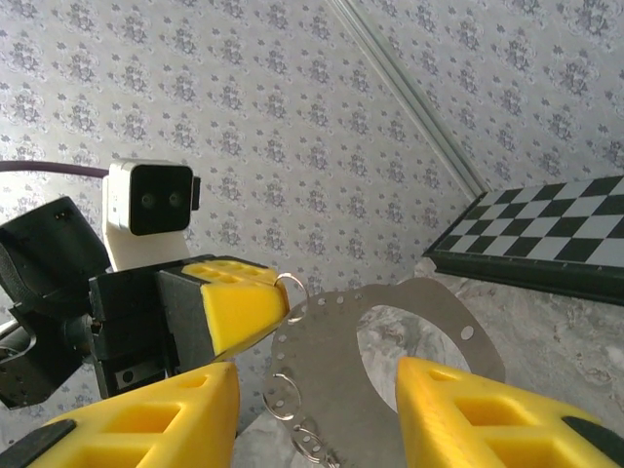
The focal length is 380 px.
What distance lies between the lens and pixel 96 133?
0.678 m

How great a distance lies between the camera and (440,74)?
0.714 m

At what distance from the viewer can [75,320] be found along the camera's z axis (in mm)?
271

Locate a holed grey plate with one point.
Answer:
(322, 336)

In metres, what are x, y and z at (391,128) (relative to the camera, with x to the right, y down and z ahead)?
(0.167, -0.227, 0.811)

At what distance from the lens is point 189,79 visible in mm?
713

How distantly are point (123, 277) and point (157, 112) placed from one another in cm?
58.8

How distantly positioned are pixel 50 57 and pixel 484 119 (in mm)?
784

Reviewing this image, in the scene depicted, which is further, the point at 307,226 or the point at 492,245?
the point at 307,226

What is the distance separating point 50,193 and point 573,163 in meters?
0.890

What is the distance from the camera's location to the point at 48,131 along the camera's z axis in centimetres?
66.0

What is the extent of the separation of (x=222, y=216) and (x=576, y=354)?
1.928 ft

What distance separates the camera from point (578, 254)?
42.7cm

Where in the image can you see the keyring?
(291, 285)

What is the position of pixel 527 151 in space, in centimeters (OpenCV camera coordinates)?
(38.4, -14.8, 67.5)

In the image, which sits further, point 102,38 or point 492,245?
point 102,38

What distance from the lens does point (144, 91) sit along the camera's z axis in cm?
69.5

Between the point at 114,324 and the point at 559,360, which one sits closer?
the point at 114,324

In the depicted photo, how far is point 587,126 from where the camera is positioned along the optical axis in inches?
21.62
